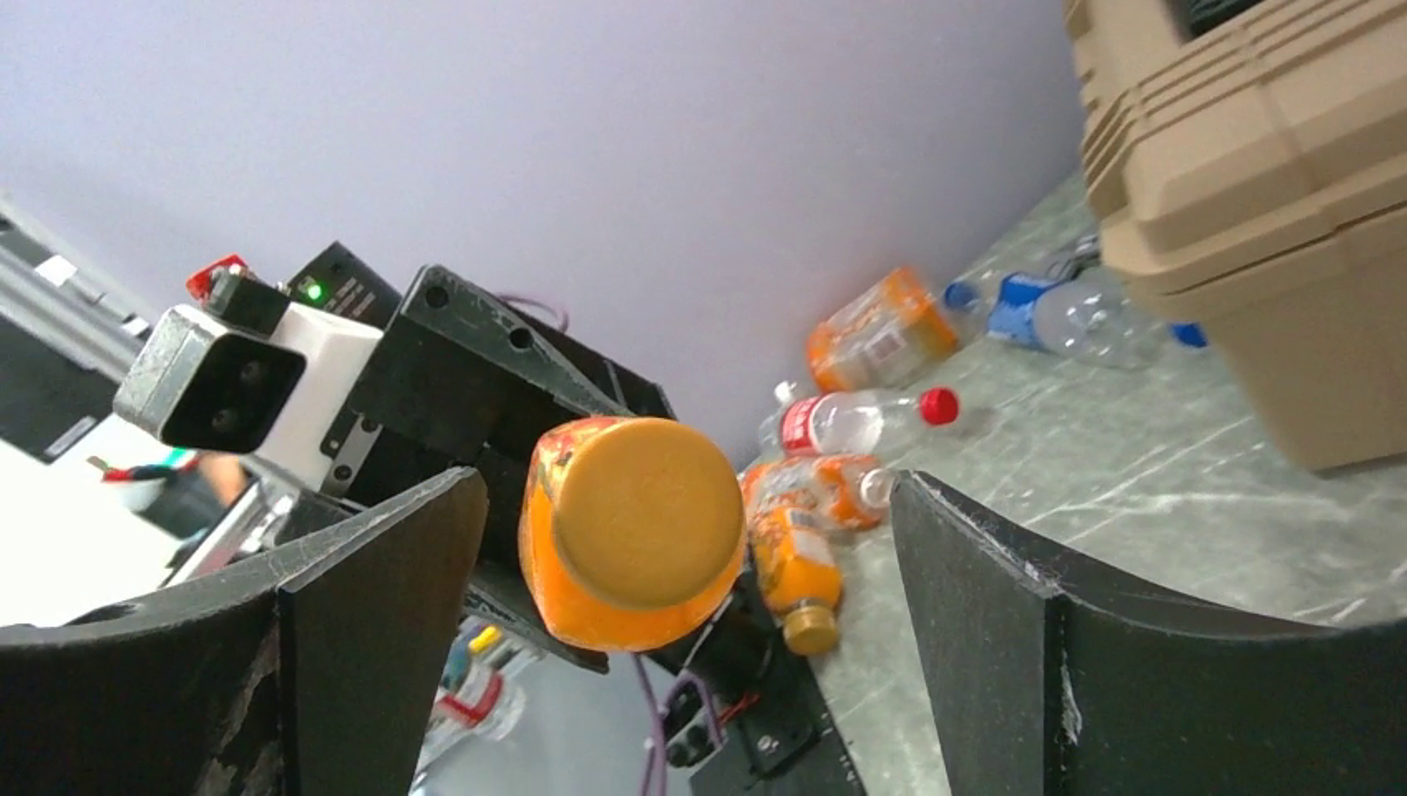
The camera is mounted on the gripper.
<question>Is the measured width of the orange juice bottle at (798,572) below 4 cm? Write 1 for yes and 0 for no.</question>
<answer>0</answer>
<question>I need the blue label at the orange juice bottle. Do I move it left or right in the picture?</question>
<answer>left</answer>
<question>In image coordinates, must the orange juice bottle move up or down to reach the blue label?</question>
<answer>up</answer>
